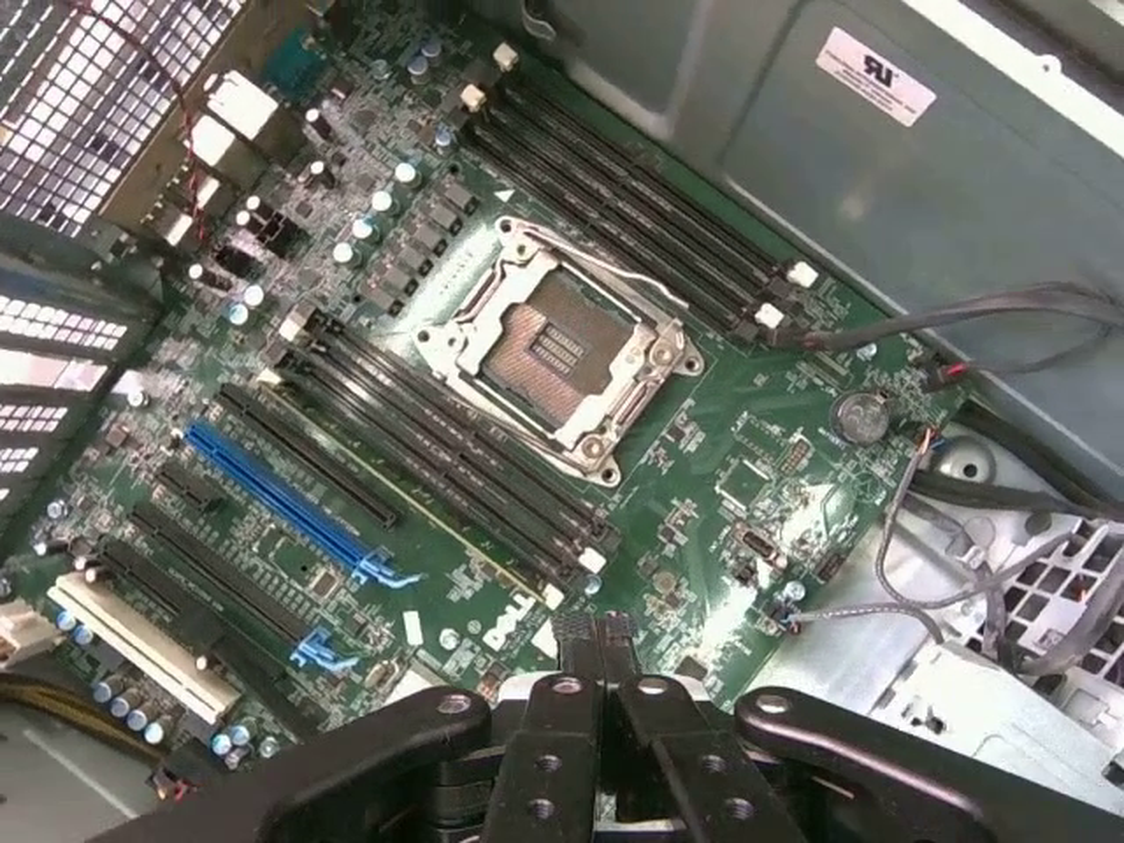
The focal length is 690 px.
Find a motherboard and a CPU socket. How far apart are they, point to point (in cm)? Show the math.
Motherboard: at (462, 394), depth ≈ 28.3 cm
CPU socket: at (555, 346), depth ≈ 28.1 cm
Offset across the image ≈ 4.2 cm
Depth offset = 28.3 - 28.1 = 0.2 cm
Distance = √(offset across the image² + depth offset²) = √(4.2² + 0.2²) = 4.2 cm
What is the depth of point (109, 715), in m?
0.282
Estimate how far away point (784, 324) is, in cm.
27.3
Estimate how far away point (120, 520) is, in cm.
28.9
